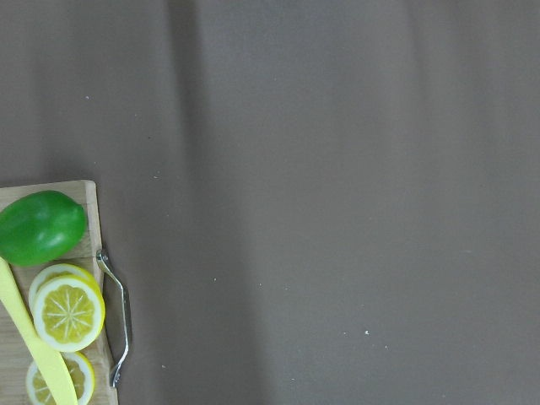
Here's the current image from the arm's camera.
Could you work out the distance between the surface at (x=473, y=138) and the surface at (x=62, y=274) in cm? Roughly is fine.
35 cm
How far away from the viewer does the surface at (x=380, y=21) sit in cm? Roughly is fine.
32 cm
how far is it the surface at (x=391, y=102) to the surface at (x=380, y=21)
In cm, please. Roughly is fine.
7 cm
What's the camera's distance to the surface at (x=473, y=138) in cm? Roughly is fine.
32 cm
Depth to the surface at (x=229, y=31), please. In cm, please. Roughly is fine.
33 cm
how about the surface at (x=62, y=274), is it farther than 40 cm from the camera
Reply YES or NO.
NO
Please tell me the depth of the surface at (x=370, y=88) as seen from the camera. In cm, please. Roughly is fine.
32 cm
Find the depth of the surface at (x=190, y=168). In cm, please. Roughly is fine.
33 cm
